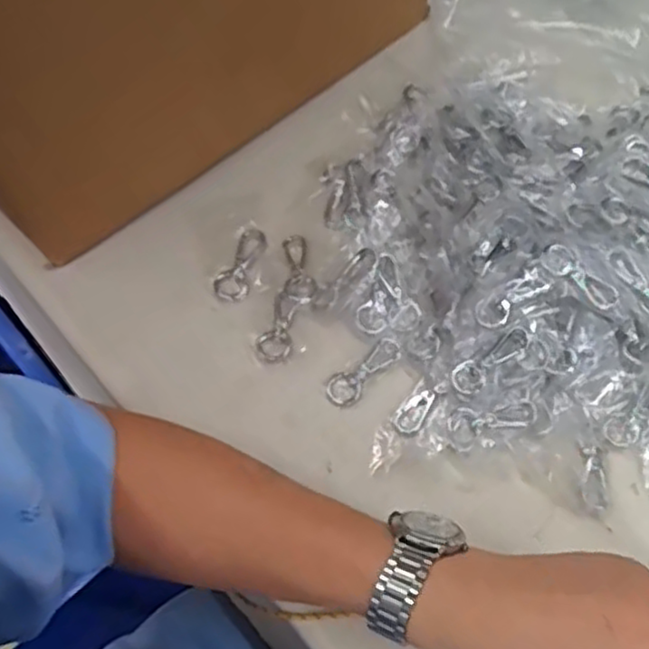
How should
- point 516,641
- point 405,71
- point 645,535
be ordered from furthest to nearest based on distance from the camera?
1. point 405,71
2. point 645,535
3. point 516,641

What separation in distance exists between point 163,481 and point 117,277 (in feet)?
0.652

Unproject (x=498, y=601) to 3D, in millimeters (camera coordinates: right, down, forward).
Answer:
(80, 127, 307)

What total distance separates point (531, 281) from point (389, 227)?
4.10 inches

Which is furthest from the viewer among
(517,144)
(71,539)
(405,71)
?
(405,71)

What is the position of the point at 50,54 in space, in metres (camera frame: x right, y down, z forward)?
(-0.143, -0.141, 0.422)

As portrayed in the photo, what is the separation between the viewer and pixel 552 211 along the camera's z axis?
0.484 metres

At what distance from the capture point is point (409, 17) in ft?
2.076

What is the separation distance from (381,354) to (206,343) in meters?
0.121

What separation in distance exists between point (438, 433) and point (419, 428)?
0.043 feet

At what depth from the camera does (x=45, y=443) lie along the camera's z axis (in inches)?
14.27

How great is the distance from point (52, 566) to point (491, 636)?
20.0 cm

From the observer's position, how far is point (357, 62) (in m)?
0.631

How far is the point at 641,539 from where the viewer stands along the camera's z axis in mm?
407

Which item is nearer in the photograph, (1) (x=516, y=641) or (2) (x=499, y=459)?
(1) (x=516, y=641)

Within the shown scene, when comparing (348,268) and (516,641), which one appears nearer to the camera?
(516,641)

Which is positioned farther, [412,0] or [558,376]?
[412,0]

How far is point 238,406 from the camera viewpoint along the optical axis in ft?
1.561

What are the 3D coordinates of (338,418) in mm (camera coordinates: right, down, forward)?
(10, 63, 463)

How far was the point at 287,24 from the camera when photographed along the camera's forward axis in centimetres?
55.2

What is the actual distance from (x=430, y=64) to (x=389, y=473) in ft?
1.158

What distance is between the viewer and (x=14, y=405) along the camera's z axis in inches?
14.11

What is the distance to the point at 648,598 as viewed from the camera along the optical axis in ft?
0.990
